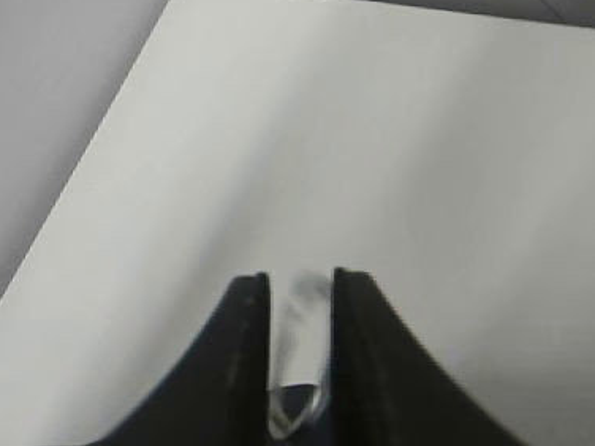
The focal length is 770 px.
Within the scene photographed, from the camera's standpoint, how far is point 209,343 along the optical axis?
95 mm

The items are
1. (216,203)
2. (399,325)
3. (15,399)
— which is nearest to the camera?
(399,325)

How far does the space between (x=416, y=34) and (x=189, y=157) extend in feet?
0.75

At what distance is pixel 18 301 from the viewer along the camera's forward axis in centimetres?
74.4

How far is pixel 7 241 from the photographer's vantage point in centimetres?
77.2

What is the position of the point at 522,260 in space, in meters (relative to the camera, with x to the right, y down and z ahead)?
(0.091, 0.015, 0.315)

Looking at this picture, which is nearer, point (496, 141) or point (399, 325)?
point (399, 325)

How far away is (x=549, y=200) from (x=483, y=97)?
73 mm

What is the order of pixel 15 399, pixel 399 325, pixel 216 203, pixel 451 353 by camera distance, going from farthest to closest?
pixel 15 399 > pixel 216 203 > pixel 451 353 > pixel 399 325

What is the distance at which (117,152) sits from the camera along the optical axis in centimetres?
70.6

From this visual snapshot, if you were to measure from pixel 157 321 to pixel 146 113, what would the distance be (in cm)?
23.9

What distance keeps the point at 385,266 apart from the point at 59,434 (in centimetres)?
30.6

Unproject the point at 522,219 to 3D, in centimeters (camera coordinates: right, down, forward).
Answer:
(9.4, -0.2, 32.3)

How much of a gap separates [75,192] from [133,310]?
0.24m

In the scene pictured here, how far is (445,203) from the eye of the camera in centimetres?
36.0

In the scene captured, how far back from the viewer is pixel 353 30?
0.48 metres

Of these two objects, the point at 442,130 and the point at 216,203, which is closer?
the point at 442,130

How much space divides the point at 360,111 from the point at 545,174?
0.14 meters

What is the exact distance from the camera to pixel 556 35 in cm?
34.4

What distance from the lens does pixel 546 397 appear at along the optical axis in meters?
0.28

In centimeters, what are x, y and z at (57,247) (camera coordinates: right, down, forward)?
(-22.1, 2.2, 72.3)

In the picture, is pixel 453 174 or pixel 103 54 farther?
pixel 103 54

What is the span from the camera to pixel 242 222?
0.49 m
